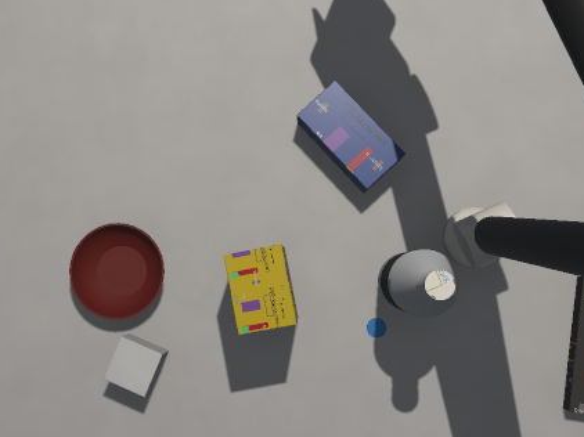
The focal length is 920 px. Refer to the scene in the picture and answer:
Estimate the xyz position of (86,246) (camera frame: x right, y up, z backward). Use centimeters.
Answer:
(-27.5, -3.8, -121.9)

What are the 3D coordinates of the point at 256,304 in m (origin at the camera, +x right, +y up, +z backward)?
(-0.041, -0.099, -1.063)

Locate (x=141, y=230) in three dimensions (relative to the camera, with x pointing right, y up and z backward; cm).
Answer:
(-19.8, -1.6, -120.5)

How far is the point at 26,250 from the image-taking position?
4.086 feet

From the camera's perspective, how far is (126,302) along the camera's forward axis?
4.035ft

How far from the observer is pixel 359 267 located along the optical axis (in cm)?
123.8

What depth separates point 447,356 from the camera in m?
1.231

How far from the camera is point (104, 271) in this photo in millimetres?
1238

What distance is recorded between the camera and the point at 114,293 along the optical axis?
4.056ft

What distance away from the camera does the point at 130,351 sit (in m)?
1.178

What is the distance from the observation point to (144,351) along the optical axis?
1.178m

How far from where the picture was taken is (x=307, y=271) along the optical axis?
1239 mm
